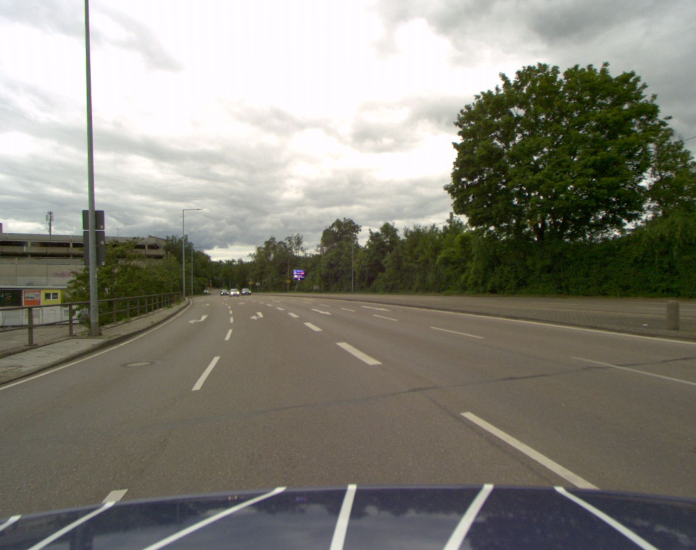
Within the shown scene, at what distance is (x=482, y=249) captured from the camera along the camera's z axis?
32708 mm

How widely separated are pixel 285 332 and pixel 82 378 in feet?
23.1

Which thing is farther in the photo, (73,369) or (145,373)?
(73,369)

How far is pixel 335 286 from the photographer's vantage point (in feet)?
229

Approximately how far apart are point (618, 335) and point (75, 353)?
1411 cm

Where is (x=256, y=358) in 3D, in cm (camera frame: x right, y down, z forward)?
(-212, 194, 935)

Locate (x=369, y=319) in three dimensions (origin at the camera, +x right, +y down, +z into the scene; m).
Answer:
(0.98, 1.96, 17.89)

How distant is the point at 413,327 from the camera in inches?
561

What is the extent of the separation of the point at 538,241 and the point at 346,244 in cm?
3749

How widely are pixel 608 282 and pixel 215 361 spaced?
24.2 meters

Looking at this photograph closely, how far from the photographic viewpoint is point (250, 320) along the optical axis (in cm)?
1947

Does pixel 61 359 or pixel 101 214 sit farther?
pixel 101 214

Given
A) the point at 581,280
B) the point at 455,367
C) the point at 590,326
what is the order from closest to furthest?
the point at 455,367 → the point at 590,326 → the point at 581,280

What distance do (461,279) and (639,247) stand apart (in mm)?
15945

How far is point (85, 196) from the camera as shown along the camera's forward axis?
12.0 metres

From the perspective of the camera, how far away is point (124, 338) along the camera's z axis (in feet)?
43.4

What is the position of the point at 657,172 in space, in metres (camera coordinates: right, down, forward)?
(16.82, -5.56, 21.80)

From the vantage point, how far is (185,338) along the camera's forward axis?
45.0ft

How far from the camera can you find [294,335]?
516 inches

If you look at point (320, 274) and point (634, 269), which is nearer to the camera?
point (634, 269)

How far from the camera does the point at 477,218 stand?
1101 inches

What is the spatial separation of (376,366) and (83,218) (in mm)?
10125

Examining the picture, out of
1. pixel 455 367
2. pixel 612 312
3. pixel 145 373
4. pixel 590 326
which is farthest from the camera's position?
pixel 612 312
